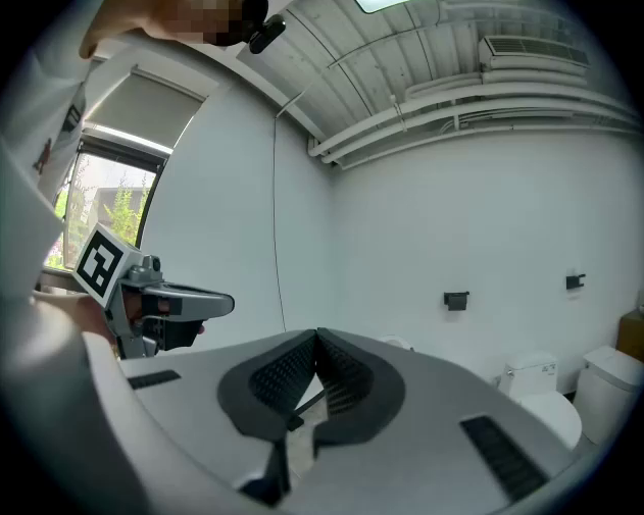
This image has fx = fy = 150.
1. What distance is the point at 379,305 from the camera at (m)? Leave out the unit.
1.320
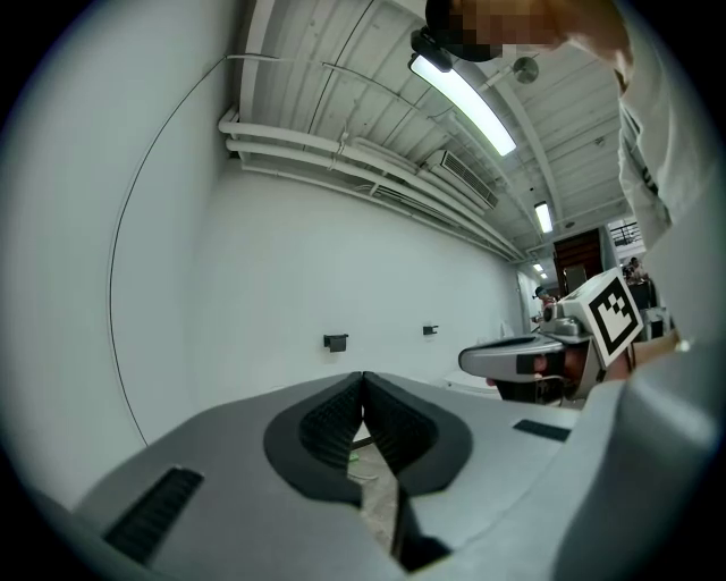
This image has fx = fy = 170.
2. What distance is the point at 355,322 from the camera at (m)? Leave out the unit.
1.462
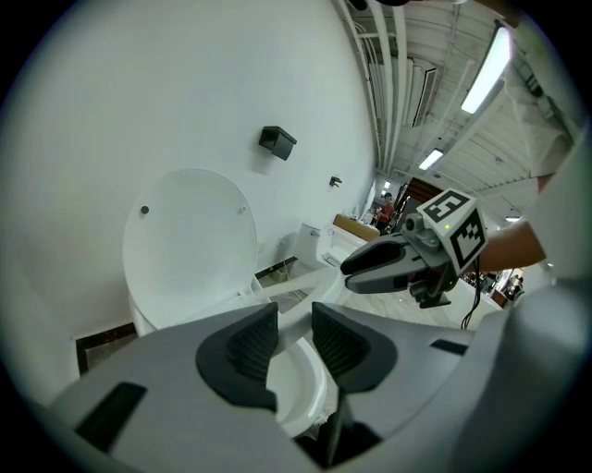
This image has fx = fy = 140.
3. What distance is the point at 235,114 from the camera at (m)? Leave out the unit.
0.454
